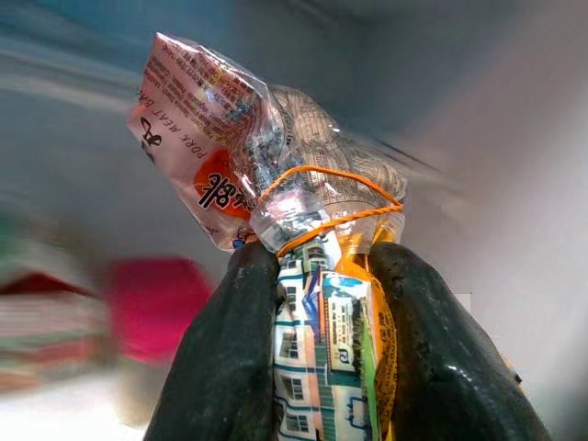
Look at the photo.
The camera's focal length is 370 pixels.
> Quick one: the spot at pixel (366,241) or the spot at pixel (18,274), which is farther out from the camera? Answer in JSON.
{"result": "spot at pixel (18,274)"}
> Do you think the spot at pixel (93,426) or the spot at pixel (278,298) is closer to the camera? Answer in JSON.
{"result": "spot at pixel (278,298)"}
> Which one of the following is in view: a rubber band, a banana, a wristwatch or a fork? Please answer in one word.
Band
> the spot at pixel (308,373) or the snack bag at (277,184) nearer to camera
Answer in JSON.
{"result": "spot at pixel (308,373)"}
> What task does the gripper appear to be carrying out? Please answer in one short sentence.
It appears to be grasping and holding packaged goods.
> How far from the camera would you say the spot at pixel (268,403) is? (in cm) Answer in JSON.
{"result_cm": 6.1}
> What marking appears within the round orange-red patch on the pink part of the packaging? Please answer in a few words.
Dark lettering with a pale outline
